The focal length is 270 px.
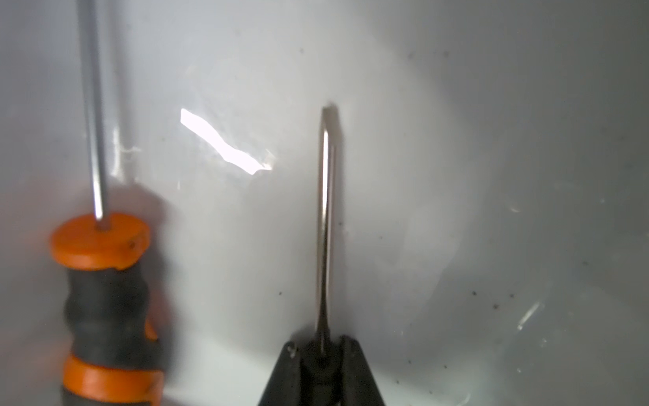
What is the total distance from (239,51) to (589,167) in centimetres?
9.6

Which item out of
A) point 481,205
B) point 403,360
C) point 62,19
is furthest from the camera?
point 403,360

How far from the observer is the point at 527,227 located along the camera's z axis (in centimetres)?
8.0

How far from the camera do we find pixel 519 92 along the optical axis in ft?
0.23

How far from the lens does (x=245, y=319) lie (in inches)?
3.61

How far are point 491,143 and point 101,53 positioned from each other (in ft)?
0.32

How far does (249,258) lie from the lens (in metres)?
0.08

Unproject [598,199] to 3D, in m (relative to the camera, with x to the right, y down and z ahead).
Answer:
(0.078, -0.001, 0.078)

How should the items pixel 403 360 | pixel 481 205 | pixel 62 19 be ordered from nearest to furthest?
1. pixel 62 19
2. pixel 481 205
3. pixel 403 360

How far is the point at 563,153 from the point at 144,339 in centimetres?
12.7

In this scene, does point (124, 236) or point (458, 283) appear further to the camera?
point (458, 283)

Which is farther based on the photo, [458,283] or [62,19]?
[458,283]

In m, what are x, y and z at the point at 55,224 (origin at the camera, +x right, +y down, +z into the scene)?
(-0.069, 0.005, 0.066)

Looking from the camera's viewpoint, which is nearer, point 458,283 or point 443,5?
point 443,5

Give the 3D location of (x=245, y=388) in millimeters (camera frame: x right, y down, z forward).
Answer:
(-32, 69, 103)

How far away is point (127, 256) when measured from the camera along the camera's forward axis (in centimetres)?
6.4

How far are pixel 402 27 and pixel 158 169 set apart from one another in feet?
0.23

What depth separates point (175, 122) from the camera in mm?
65

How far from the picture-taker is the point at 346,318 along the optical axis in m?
0.10

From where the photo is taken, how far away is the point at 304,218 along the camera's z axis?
0.08m

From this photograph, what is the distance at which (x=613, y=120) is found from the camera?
2.85 inches

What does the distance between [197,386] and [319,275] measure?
0.07 m

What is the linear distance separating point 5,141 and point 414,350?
13.1cm
